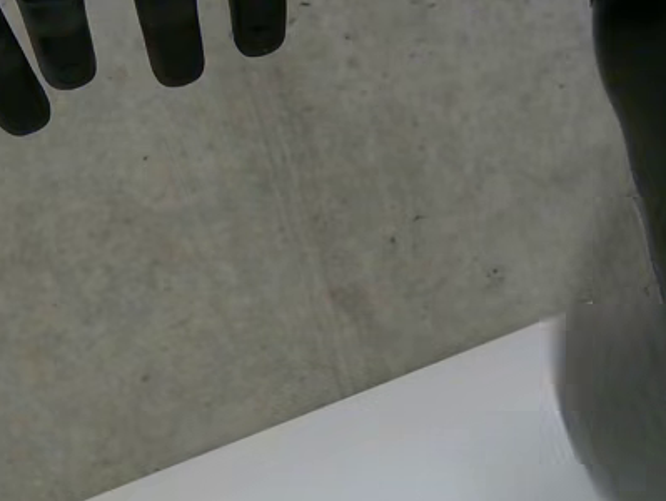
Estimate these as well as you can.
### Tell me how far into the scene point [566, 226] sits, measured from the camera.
826 mm

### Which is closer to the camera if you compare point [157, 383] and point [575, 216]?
point [157, 383]

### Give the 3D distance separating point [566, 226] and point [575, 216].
17 mm

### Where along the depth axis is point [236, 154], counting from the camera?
694 mm

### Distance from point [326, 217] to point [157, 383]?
255 mm

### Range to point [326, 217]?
728 mm

